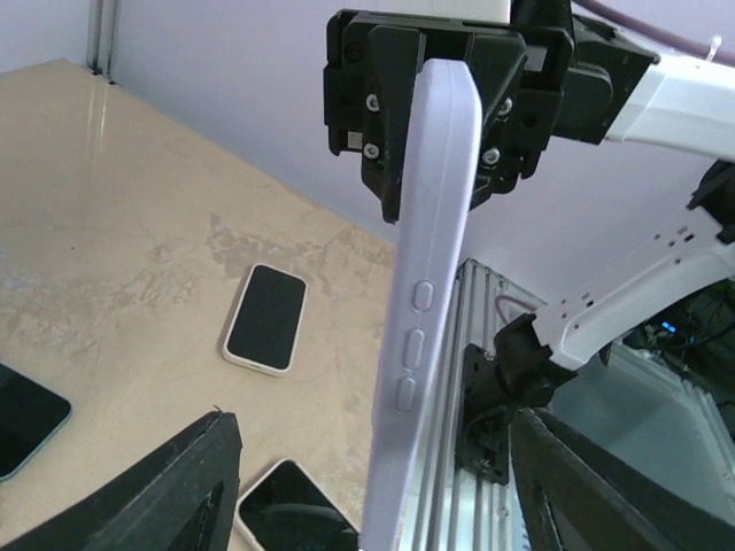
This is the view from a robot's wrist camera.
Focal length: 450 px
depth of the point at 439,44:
16.9 cm
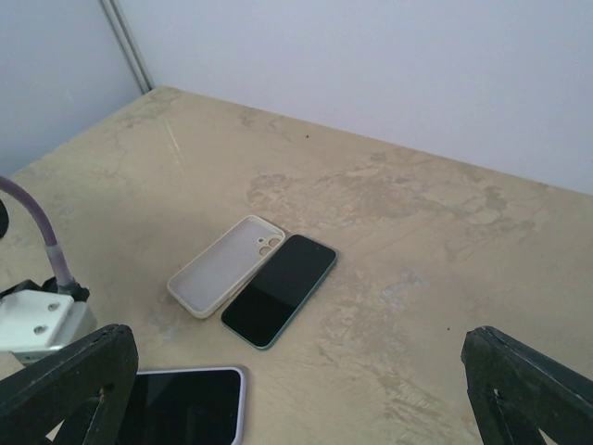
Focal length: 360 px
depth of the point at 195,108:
76.9 cm
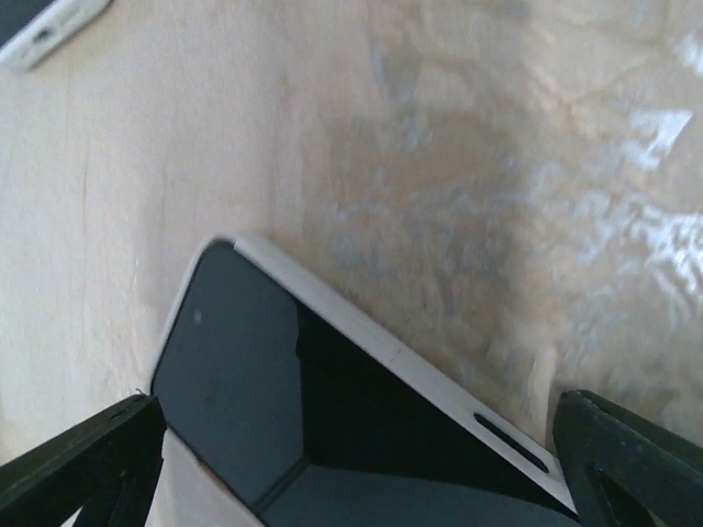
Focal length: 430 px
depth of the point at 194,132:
13.6 cm
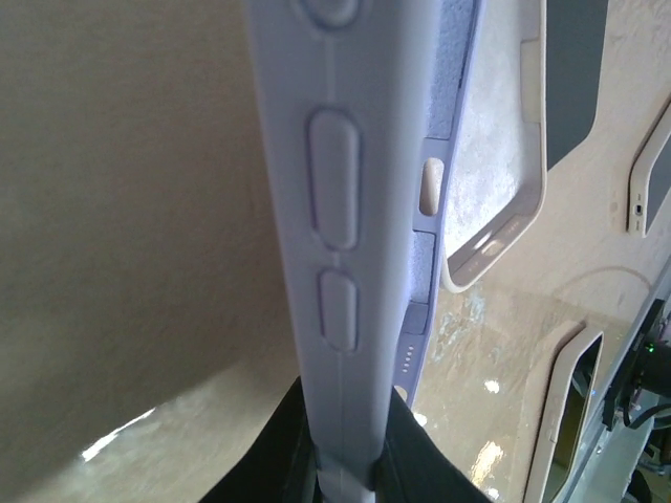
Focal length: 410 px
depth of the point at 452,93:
10.8 cm
